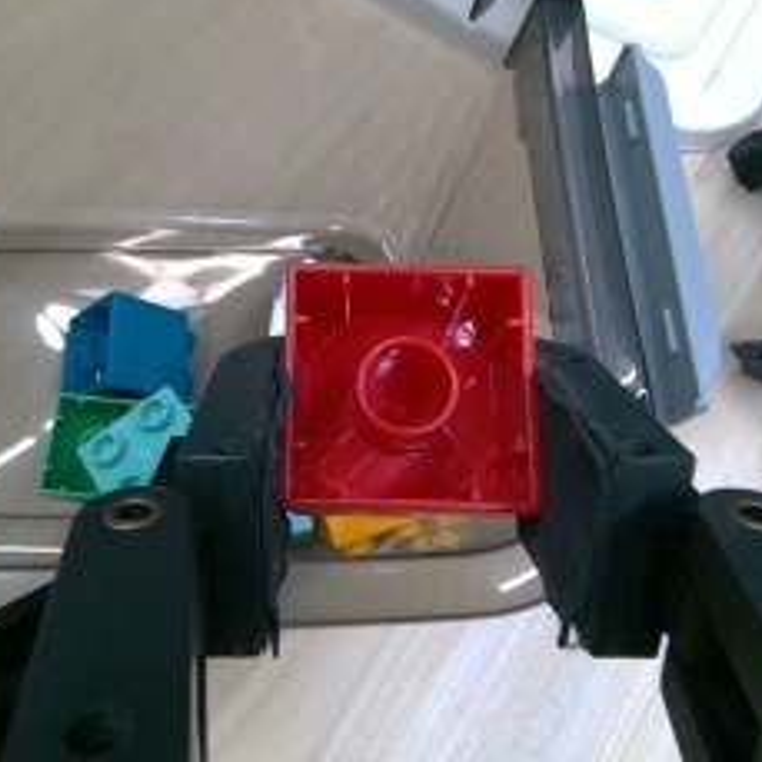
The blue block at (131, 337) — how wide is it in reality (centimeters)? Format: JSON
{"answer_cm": 4.1}
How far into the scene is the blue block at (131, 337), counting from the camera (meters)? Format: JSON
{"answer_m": 0.230}
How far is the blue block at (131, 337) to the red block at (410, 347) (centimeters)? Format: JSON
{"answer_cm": 15.3}
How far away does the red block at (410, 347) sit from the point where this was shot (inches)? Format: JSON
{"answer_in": 3.8}
